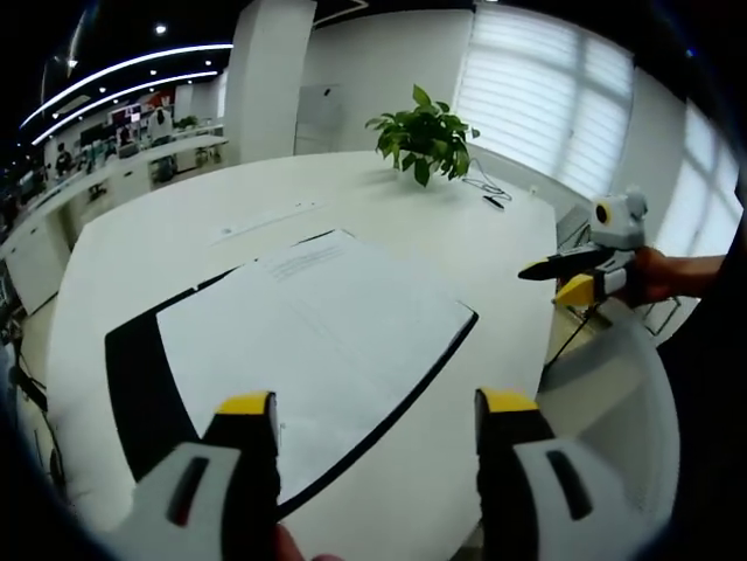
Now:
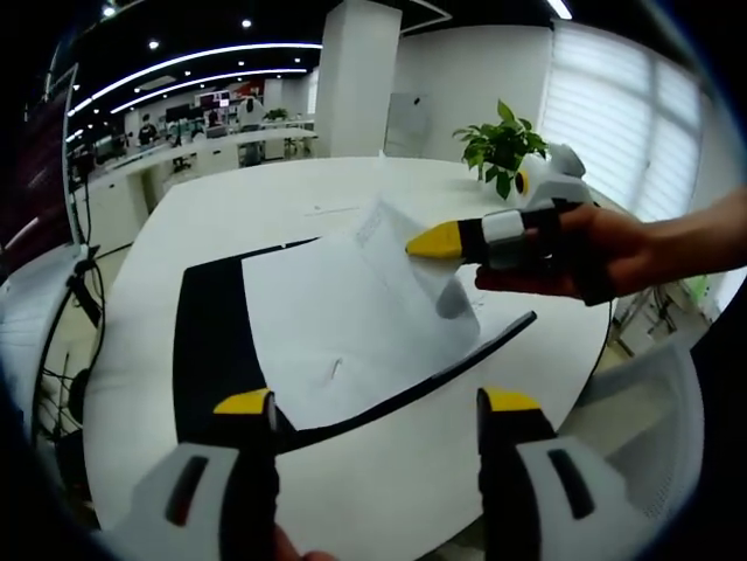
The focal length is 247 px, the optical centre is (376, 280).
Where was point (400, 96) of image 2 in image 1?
[310, 89]
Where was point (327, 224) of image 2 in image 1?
[239, 250]
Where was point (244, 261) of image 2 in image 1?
[159, 315]
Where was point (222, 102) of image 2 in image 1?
[133, 116]
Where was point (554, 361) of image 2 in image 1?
[508, 361]
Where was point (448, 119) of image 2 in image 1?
[361, 109]
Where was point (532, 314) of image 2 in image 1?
[474, 316]
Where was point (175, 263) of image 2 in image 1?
[97, 328]
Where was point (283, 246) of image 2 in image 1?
[195, 288]
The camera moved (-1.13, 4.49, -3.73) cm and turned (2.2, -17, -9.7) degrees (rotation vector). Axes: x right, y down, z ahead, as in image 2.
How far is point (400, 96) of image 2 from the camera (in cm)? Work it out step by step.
Match in image 1: (310, 89)
Lens distortion: too large to triangulate
Depth ≈ 285.2 cm
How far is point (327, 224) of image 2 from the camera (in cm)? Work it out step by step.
Match in image 1: (239, 250)
Lens distortion: too large to triangulate
Depth ≈ 48.4 cm
